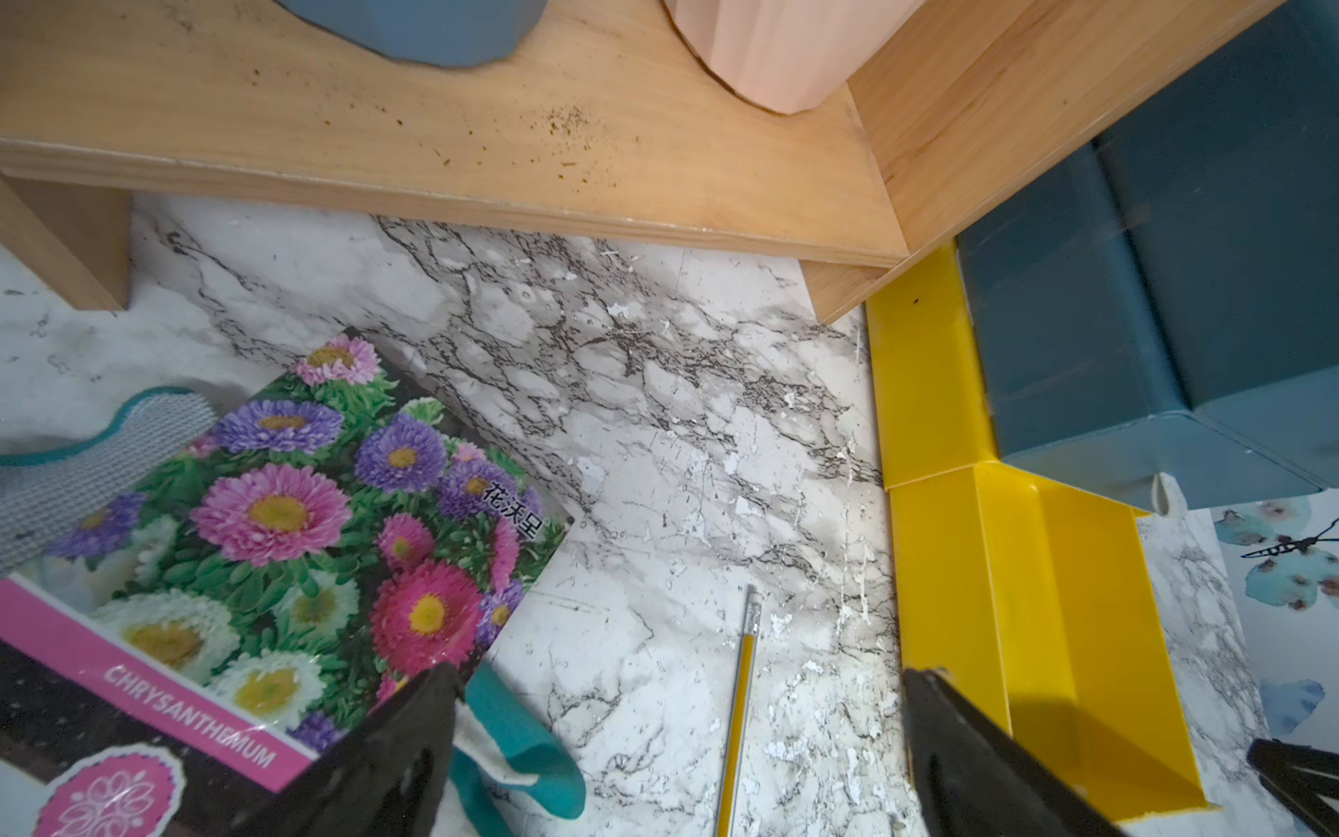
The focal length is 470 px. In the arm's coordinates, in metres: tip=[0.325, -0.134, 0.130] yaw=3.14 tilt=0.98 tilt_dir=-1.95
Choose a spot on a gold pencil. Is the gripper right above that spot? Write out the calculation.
Gold pencil: at (755, 597)
Where the gripper would land: (536, 670)
Gap right in the image ≈ 0.108 m
Gap up in the image ≈ 0.029 m
Image right, in the arm's axes = (cos(yaw), sin(yaw)) = (cos(3.14), sin(3.14)) = (-1.000, 0.002)
Image up, in the arm's axes = (-sin(yaw), cos(yaw)) = (-0.002, -1.000)
Move = gap right × image right + gap up × image up = 0.108 × (-1.000, 0.002) + 0.029 × (-0.002, -1.000) = (-0.108, -0.029) m
New position = tip + move = (0.325, -0.134) + (-0.108, -0.029) = (0.217, -0.163) m
Length of the move = √((-0.108)² + (-0.029)²) = 0.112 m
Lined up (within 0.02 m)? 0.112 ≥ 0.02, so no
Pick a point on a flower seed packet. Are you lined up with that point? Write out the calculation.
Flower seed packet: at (332, 550)
Where the gripper would land: (536, 670)
Gap right in the image ≈ -0.075 m
Gap up in the image ≈ 0.035 m
Image right, in the arm's axes = (cos(yaw), sin(yaw)) = (cos(3.14), sin(3.14)) = (-1.000, 0.002)
Image up, in the arm's axes = (-sin(yaw), cos(yaw)) = (-0.002, -1.000)
Move = gap right × image right + gap up × image up = -0.075 × (-1.000, 0.002) + 0.035 × (-0.002, -1.000) = (0.075, -0.035) m
New position = tip + move = (0.325, -0.134) + (0.075, -0.035) = (0.400, -0.169) m
Length of the move = √(0.075² + (-0.035)²) = 0.083 m
Lined up (within 0.02 m)? 0.083 ≥ 0.02, so no
